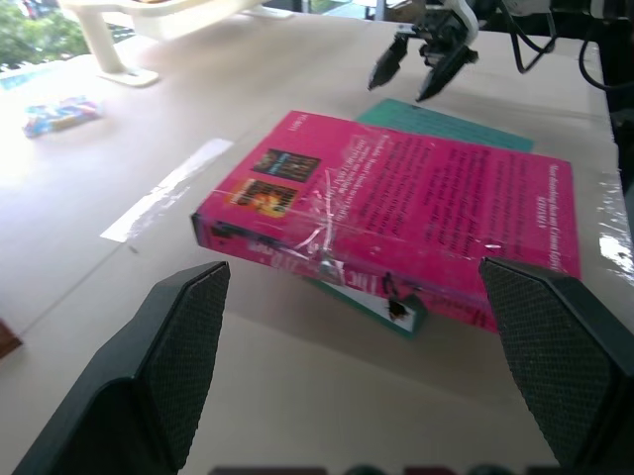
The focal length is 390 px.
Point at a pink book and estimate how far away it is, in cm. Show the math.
Position in the image: (386, 213)
Opposite edges: (217, 188), (578, 254)
Apparent size = √((578 - 217)² + (254 - 188)²) = 367 px
Actual size ≈ 21.6 cm
Depth = focal length × actual size / apparent size = 390 × 21.6 / 367 = 23.0 cm
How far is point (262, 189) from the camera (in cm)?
25.6
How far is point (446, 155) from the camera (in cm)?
27.5
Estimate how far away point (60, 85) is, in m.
0.518
